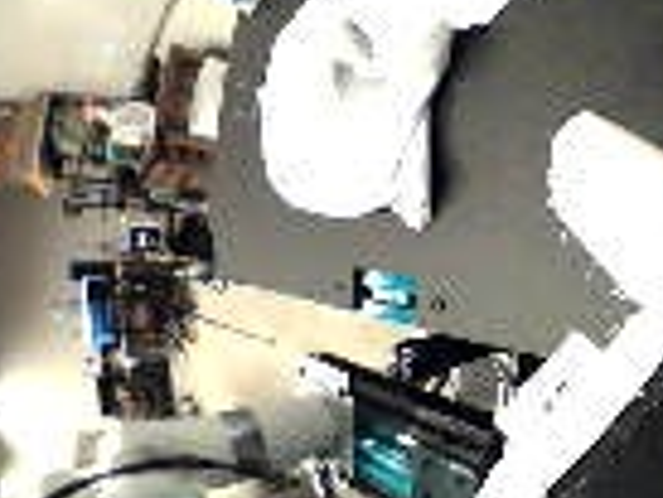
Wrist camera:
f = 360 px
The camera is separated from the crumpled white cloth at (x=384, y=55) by 27 cm.
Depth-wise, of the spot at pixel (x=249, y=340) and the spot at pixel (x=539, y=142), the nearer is the spot at pixel (x=539, y=142).
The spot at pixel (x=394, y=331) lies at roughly 147 cm from the camera.
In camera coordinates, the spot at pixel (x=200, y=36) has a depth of 142 cm.
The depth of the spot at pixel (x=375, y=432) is 44 cm.
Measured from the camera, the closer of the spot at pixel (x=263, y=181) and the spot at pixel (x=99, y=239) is the spot at pixel (x=263, y=181).
